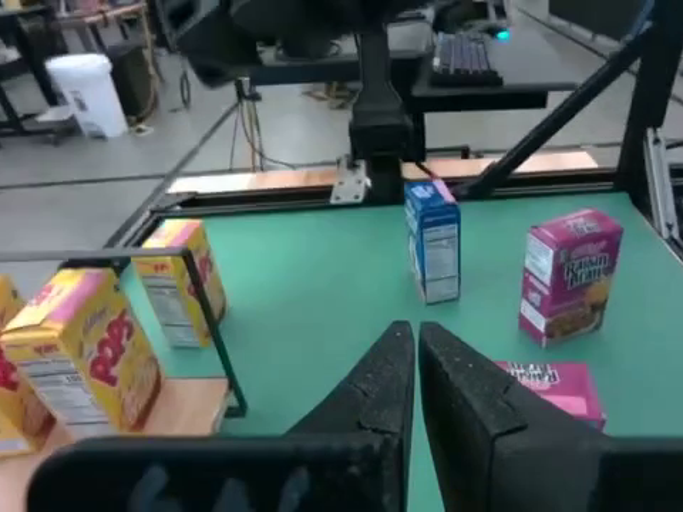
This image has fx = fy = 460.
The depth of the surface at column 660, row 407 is 36.8 centimetres.
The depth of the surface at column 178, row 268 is 45.4 centimetres.
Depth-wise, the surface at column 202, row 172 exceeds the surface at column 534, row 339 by 274.0 centimetres.
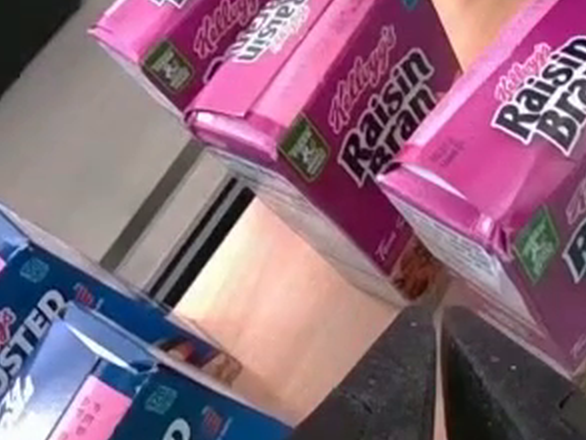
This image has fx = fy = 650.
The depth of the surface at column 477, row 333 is 9.0 centimetres.
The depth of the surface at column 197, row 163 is 175.3 centimetres.
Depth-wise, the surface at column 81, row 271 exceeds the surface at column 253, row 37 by 2.9 centimetres.
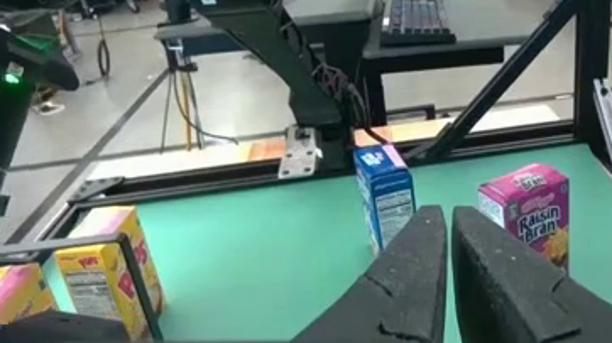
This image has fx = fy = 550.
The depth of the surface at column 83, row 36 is 550.2 centimetres.
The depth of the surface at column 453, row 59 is 109.5 centimetres.
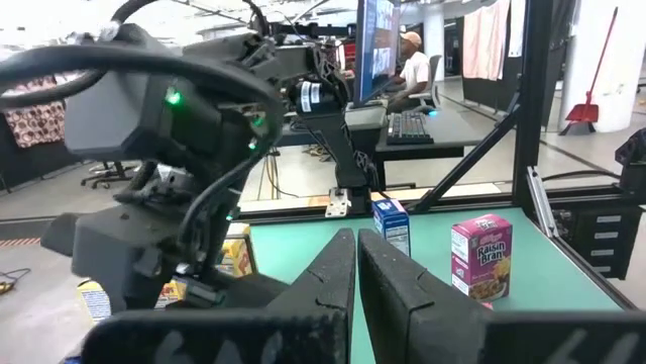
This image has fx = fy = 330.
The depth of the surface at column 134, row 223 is 20.0 centimetres.
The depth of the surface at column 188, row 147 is 20.9 centimetres.
